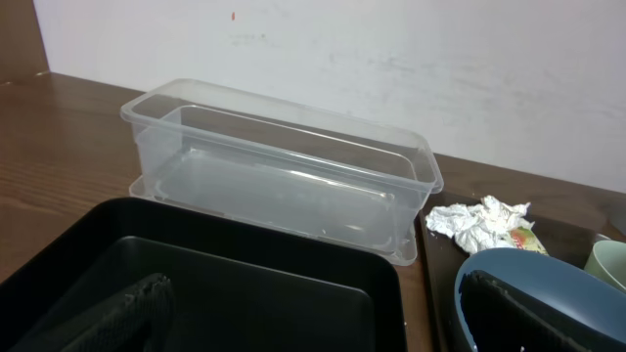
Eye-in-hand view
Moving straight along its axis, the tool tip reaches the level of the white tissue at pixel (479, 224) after 10.4 in.
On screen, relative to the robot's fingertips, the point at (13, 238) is higher.
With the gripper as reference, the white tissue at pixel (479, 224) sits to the right.
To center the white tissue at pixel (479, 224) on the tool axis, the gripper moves 8.2 in to the right and 6.3 in down.
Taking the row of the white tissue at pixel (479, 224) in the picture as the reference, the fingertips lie below it.
